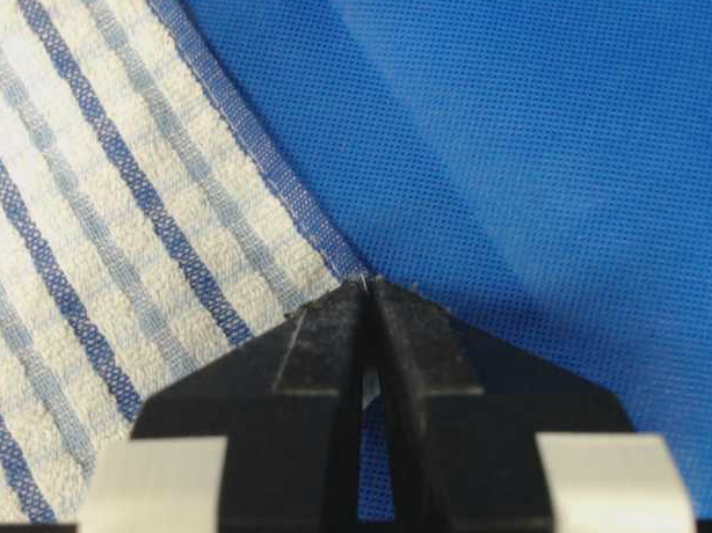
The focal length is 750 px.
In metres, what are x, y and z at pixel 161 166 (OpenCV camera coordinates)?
(-0.039, -0.020, 0.153)

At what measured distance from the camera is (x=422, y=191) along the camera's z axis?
14.9 cm

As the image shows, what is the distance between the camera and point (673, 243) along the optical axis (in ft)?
0.477

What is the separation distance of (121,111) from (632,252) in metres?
0.106

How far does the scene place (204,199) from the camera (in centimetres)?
15.1

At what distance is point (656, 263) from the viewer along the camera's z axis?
14.5cm

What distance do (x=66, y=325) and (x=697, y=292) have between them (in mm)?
122

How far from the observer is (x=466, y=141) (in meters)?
0.150

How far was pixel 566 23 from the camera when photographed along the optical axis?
0.153 metres

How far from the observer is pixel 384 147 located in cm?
15.1

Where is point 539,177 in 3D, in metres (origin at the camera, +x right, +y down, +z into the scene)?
(0.036, -0.017, 0.148)

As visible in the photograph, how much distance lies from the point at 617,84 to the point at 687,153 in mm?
19

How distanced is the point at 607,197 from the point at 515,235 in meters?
0.019

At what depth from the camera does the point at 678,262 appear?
5.70 inches

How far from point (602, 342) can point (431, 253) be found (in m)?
0.037

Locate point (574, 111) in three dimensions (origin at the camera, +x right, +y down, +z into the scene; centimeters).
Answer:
(4.3, -3.1, 15.0)

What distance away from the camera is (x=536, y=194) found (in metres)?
0.148

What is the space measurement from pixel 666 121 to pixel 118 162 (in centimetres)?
11.0
